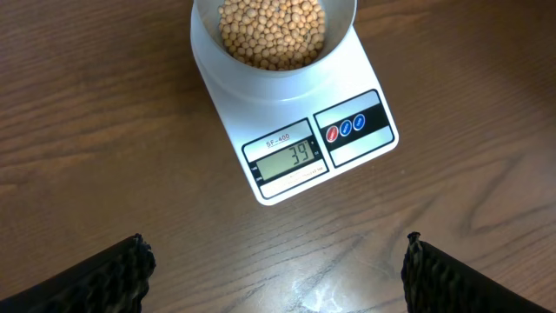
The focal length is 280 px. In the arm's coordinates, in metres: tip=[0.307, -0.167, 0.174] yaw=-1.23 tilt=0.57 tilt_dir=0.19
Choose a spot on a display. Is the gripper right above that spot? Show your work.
Display: at (294, 156)
Spot straight below the gripper: (261, 210)
Offset right in the picture ≈ 0.029 m
Offset up in the picture ≈ 0.052 m
Picture right, in the arm's axes = (cos(yaw), sin(yaw)) = (cos(-1.23), sin(-1.23)) = (0.334, -0.942)
Picture up, in the arm's axes = (-sin(yaw), cos(yaw)) = (0.942, 0.334)
Move = offset right * picture right + offset up * picture up = 0.029 * (0.334, -0.942) + 0.052 * (0.942, 0.334) = (0.059, -0.010) m
Goal = tip + move = (0.307, -0.167) + (0.059, -0.010) = (0.366, -0.177) m
Length of the move = sqrt(0.059^2 + (-0.010)^2) = 0.060 m
Lined up (within 0.02 m)? 0.060 >= 0.02, so no
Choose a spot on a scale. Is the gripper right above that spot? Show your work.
Scale: at (307, 121)
Spot straight below the gripper: (261, 210)
Offset right in the picture ≈ 0.041 m
Offset up in the picture ≈ 0.084 m
Picture right, in the arm's axes = (cos(yaw), sin(yaw)) = (cos(-1.23), sin(-1.23)) = (0.334, -0.942)
Picture up, in the arm's axes = (-sin(yaw), cos(yaw)) = (0.942, 0.334)
Move = offset right * picture right + offset up * picture up = 0.041 * (0.334, -0.942) + 0.084 * (0.942, 0.334) = (0.093, -0.011) m
Goal = tip + move = (0.307, -0.167) + (0.093, -0.011) = (0.400, -0.178) m
Length of the move = sqrt(0.093^2 + (-0.011)^2) = 0.094 m
Lined up (within 0.02 m)? 0.094 >= 0.02, so no
